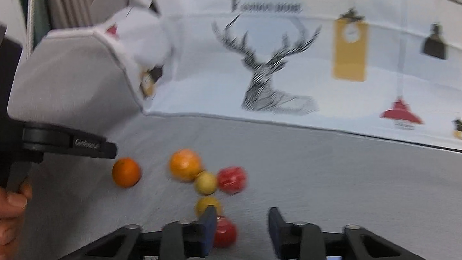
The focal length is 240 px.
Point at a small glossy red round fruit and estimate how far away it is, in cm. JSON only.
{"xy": [225, 232], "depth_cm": 21.7}
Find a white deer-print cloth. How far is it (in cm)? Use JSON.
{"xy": [309, 68], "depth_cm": 39.7}
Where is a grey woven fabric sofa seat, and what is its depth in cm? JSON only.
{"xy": [341, 171], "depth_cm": 28.0}
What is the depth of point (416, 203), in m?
0.23
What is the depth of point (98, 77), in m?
0.30
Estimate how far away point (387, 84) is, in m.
0.36
